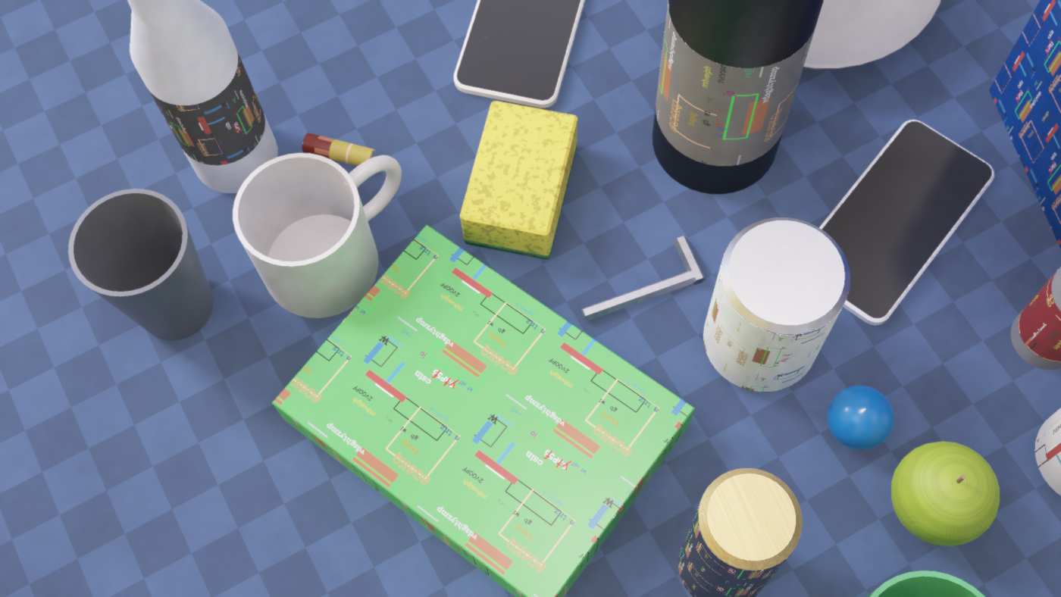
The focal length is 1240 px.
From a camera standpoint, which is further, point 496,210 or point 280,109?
point 280,109

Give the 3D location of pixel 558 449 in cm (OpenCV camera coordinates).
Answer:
(1.7, 9.1, 75.0)

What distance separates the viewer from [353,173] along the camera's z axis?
0.785 metres

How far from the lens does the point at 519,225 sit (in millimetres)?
804

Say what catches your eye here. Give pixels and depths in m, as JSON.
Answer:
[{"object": "hex key", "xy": [653, 289], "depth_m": 0.819}, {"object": "box", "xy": [485, 417], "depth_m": 0.759}]

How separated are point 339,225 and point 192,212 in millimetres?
105

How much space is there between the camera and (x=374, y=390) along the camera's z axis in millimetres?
768

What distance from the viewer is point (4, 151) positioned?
2.901 ft

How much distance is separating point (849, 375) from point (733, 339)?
108 mm

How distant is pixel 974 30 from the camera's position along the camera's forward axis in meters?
0.901

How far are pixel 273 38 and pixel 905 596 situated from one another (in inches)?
22.89

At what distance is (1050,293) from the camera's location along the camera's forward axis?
742 mm

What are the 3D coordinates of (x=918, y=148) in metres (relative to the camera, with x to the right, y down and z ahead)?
(0.267, -0.104, 0.855)

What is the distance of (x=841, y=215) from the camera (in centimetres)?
83.6

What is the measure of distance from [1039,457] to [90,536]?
1.938 feet

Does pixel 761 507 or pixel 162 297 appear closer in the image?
pixel 761 507

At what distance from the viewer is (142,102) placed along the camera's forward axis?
35.31 inches

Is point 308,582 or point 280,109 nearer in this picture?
point 308,582
